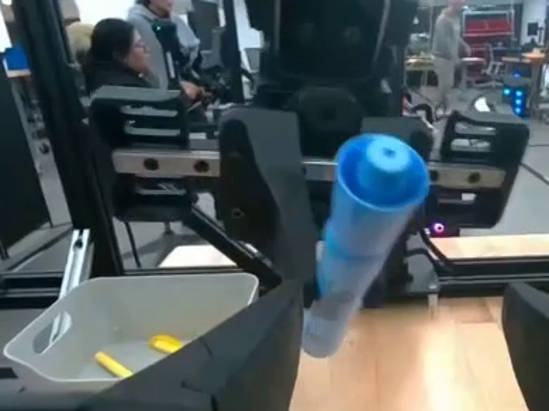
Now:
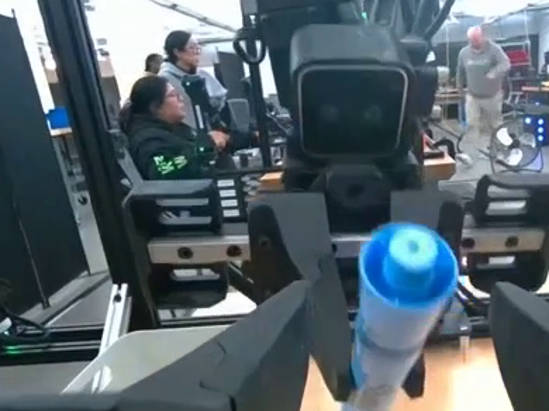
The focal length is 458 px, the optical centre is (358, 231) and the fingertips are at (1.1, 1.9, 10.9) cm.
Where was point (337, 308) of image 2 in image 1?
[305, 227]
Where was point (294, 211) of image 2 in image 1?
[267, 128]
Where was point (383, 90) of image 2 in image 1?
[363, 10]
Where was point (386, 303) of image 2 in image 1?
[359, 202]
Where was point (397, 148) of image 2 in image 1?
[372, 74]
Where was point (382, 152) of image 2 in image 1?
[357, 76]
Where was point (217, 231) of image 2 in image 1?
[185, 145]
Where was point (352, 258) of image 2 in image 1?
[322, 181]
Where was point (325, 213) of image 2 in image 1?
[298, 133]
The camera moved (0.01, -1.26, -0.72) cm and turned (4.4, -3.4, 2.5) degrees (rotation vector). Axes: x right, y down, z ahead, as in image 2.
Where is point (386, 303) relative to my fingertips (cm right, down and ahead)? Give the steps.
Match in image 1: (359, 202)
Lens distortion: small
Corrected for the turn = (359, 202) rotated by (-4.4, 3.4, -2.5) degrees = (386, 237)
Parallax in y = 237 − 303 = -66 px
Pixels from centre = 237 − 231 = 6 px
Depth = (focal length × move down − pixels from centre × move ahead) ÷ parallax = (458 × (-1.26) − 6 × (-0.72)) ÷ (-66) = (-577.08 − (-4.32)) ÷ (-66) = -572.76 ÷ (-66) = 8.7 cm
Right of the camera = (x − centre x) × depth ÷ focal length = (386 − 358) × 8.7 ÷ 458 = 0.5 cm
Down from the camera = (y − centre y) × depth ÷ focal length = (303 − 231) × 8.7 ÷ 458 = 1.4 cm
Offset = (right, down, depth) − fingertips = (0.5, 1.4, 8.7) − (1.1, 1.9, 10.9) = (-0.6, -0.5, -2.2) cm
Would closing now pinch that exact spot? maybe
